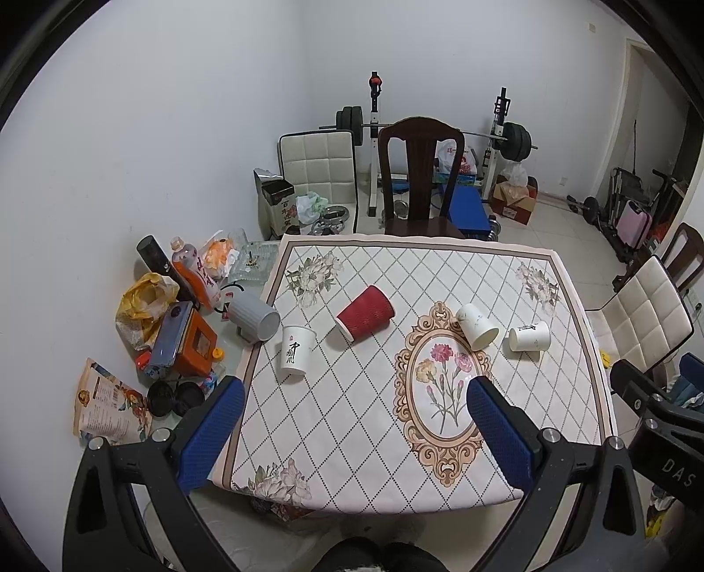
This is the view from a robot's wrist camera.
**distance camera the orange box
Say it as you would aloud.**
forty-nine centimetres

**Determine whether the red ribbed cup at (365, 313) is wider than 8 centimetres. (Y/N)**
Y

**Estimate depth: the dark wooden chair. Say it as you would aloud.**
one hundred sixteen centimetres

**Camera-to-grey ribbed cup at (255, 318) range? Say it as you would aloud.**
fifty-three centimetres

